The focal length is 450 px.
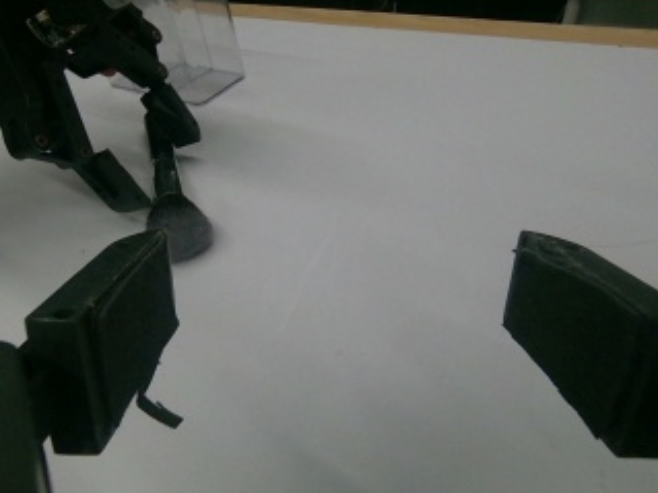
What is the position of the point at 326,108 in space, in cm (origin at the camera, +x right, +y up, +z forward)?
(-0.2, 10.0, 32.6)

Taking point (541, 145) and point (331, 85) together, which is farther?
point (331, 85)

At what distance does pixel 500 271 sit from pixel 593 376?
0.129m

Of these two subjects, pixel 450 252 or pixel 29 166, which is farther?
pixel 29 166

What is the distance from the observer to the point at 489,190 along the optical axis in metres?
0.240

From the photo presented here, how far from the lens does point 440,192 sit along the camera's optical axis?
24.4cm

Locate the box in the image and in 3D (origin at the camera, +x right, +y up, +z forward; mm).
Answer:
(188, 46), at (-107, 153, 335)

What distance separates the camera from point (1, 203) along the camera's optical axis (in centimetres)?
27.8

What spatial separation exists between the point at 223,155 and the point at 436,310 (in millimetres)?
176

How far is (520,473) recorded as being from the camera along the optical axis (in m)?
0.142

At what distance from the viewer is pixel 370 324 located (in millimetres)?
187

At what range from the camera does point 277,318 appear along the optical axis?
0.194 metres

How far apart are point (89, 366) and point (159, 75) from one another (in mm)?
244

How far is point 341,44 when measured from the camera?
1.345 feet

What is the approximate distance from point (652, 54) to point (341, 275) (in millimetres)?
293

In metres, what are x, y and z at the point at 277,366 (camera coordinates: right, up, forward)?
(-0.021, -0.047, 0.177)

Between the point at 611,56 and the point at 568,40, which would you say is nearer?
the point at 611,56

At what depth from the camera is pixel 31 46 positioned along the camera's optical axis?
0.649 feet
